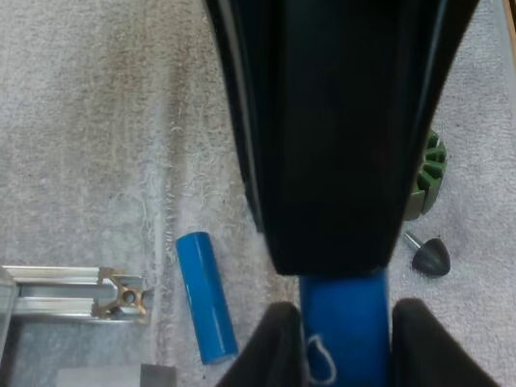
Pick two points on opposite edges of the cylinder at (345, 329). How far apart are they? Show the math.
Actual size ~ 1.4 cm
Edge pixels: (303, 331), (388, 327)
Size in the image = sqrt((388 - 303)**2 + (331 - 327)**2) = 85 px
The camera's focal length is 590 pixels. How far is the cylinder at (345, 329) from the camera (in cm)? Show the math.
Distance = focal length * actual size / size in the image = 590 * 1.4 / 85 = 9.7 cm
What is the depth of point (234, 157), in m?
0.338
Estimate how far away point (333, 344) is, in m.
0.092
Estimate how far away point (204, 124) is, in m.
0.347
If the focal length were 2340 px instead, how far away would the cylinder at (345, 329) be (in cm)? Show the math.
Distance = focal length * actual size / size in the image = 2340 * 1.4 / 85 = 38.5 cm
